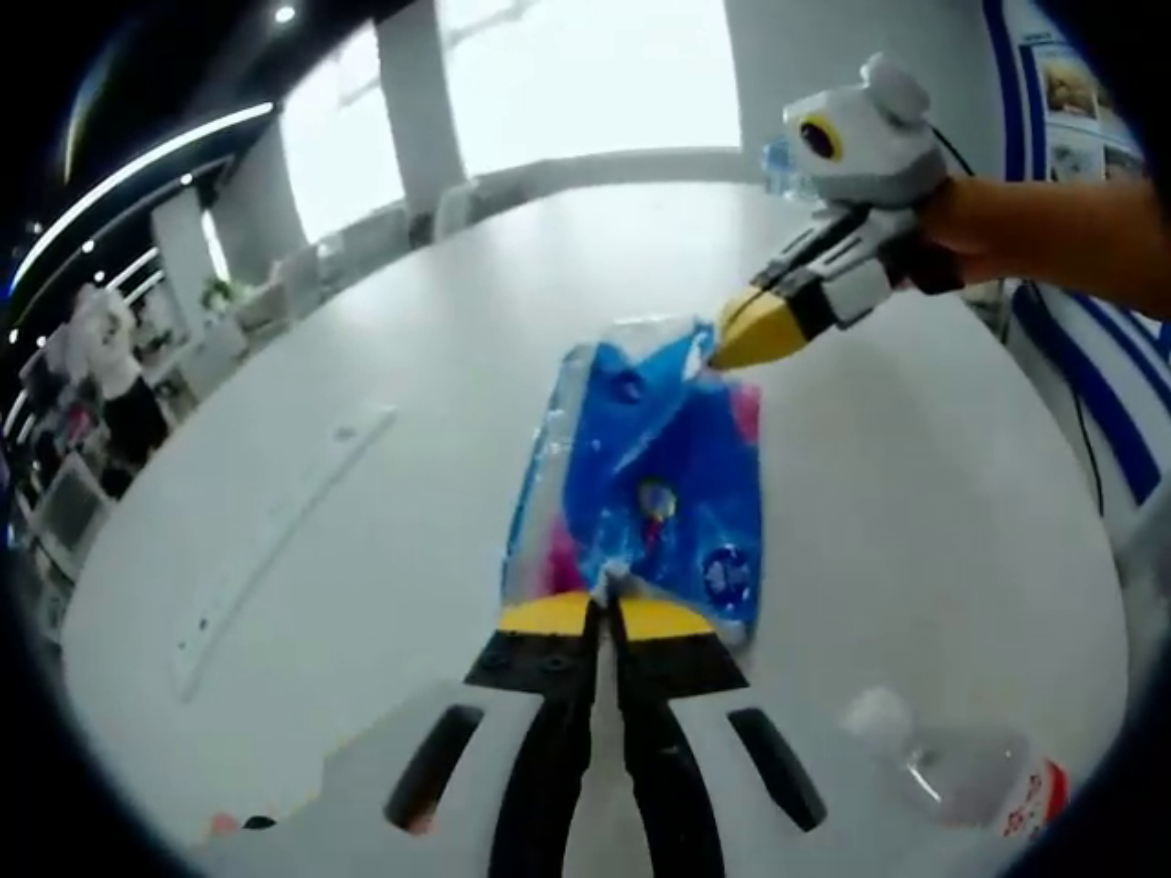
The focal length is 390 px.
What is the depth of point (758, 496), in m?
0.15
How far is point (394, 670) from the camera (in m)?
0.13
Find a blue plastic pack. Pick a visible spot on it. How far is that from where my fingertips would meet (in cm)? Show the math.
Where the fingertips would meet: at (593, 579), depth ≈ 12.4 cm
Blue plastic pack: at (641, 489), depth ≈ 14.0 cm
Forward = object depth - fingertip depth = 14.0 - 12.4 = 1.6 cm
Right of the fingertips ≈ 1.7 cm
Down from the fingertips ≈ -2.9 cm
Total distance = sqrt(forward^2 + right^2 + down^2) = sqrt(1.6^2 + 1.7^2 + (-2.9)^2) = 3.7 cm
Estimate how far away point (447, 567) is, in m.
0.17
